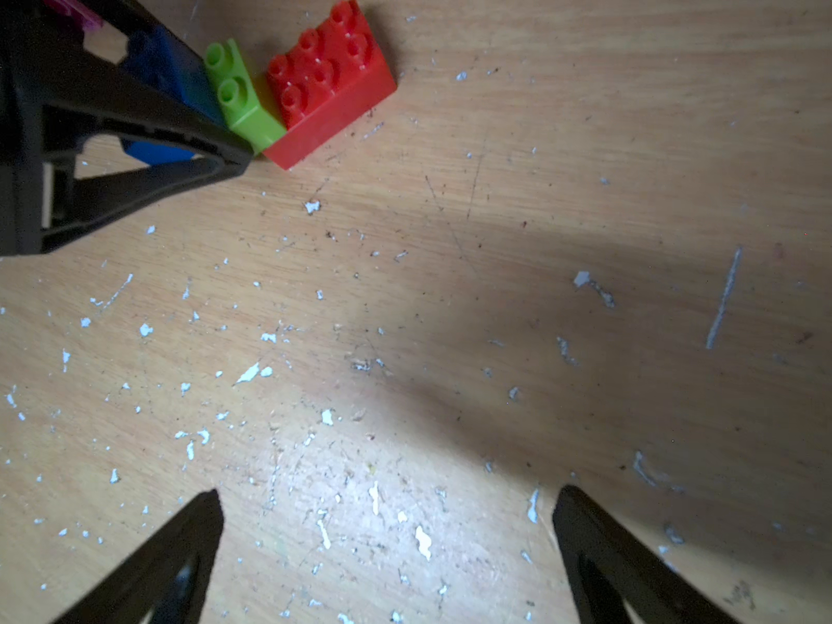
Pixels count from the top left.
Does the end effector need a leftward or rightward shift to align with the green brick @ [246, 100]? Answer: Left.
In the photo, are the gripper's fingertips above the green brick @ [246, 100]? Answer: No.
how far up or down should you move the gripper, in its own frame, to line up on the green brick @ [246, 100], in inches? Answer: Up: 3.7 inches.
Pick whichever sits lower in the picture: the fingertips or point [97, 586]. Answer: Point [97, 586].
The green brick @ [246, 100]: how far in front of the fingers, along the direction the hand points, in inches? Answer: Approximately 3.6 inches.
